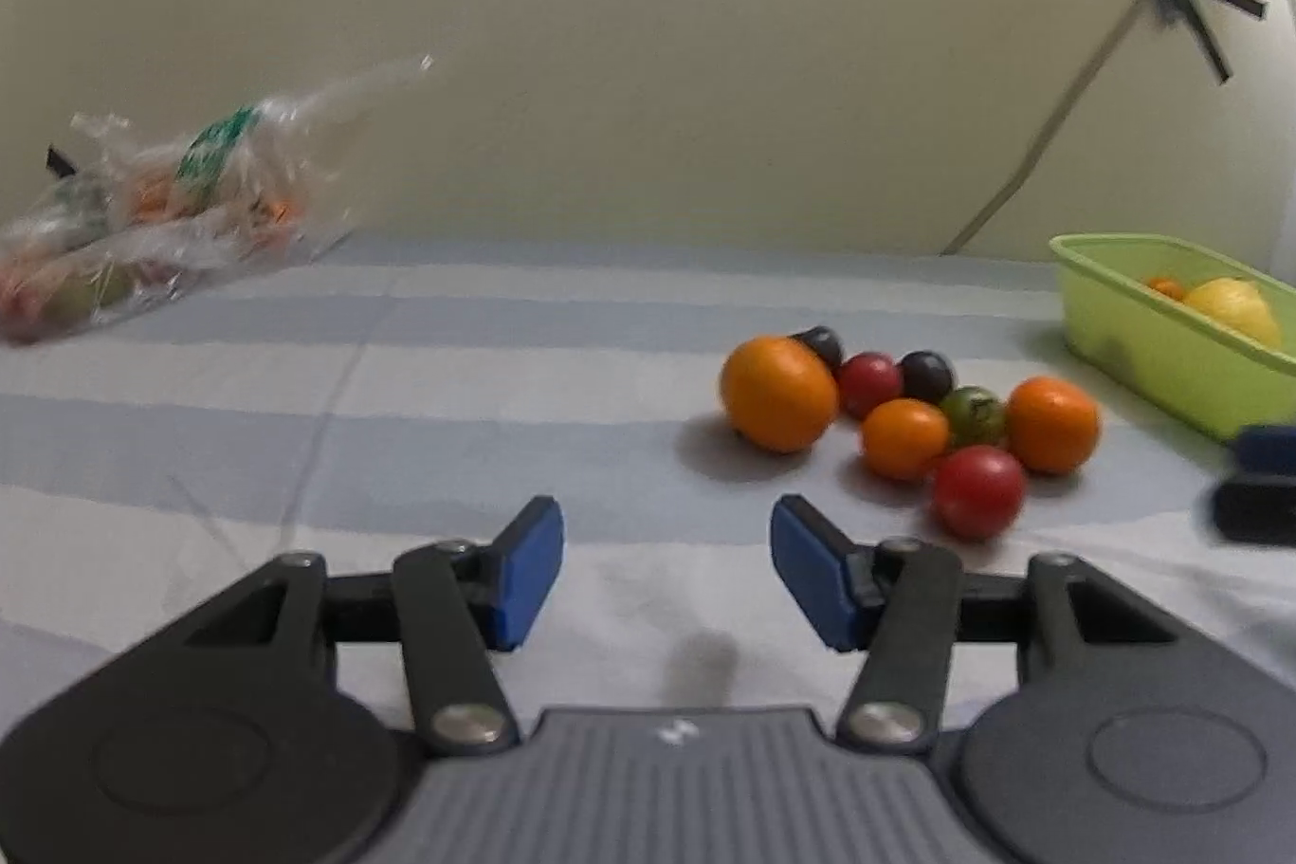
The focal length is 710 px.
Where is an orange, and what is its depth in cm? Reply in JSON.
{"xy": [778, 392], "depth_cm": 22.9}
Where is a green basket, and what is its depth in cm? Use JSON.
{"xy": [1194, 366], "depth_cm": 26.0}
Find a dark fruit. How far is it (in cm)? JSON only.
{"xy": [925, 370], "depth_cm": 26.4}
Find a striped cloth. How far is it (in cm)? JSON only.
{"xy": [362, 405], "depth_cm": 25.2}
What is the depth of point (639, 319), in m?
0.34
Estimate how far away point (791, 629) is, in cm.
17.6
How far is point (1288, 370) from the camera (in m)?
0.21
